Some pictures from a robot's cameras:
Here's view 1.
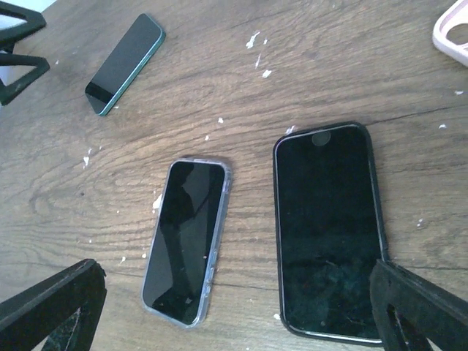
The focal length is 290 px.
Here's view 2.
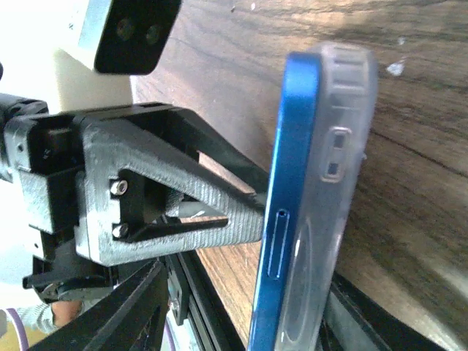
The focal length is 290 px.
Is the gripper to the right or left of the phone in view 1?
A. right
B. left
A.
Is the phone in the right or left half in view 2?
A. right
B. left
A.
